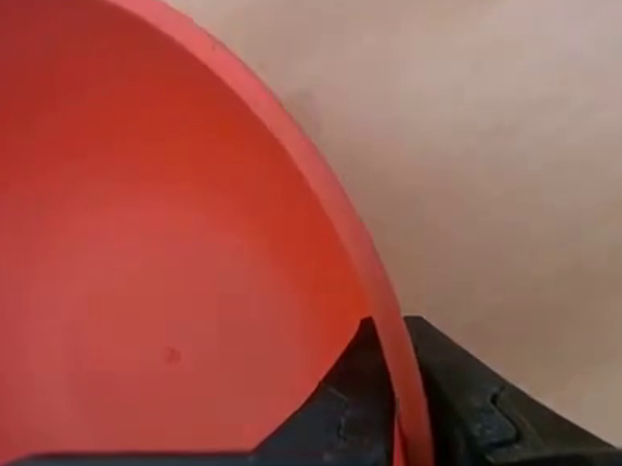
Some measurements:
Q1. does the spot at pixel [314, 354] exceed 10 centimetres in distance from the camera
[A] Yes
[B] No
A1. A

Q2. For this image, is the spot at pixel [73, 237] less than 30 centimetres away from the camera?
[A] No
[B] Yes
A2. B

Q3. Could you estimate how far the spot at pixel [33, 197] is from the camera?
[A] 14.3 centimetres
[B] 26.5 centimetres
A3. A

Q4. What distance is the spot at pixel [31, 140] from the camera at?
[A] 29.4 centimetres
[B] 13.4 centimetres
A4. B

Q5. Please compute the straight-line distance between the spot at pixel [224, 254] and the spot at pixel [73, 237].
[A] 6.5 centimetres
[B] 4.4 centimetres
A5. B

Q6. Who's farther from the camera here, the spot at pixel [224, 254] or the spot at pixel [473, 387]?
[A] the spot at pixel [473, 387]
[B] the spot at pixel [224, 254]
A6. B

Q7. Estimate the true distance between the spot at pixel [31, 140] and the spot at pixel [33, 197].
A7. 1.7 centimetres

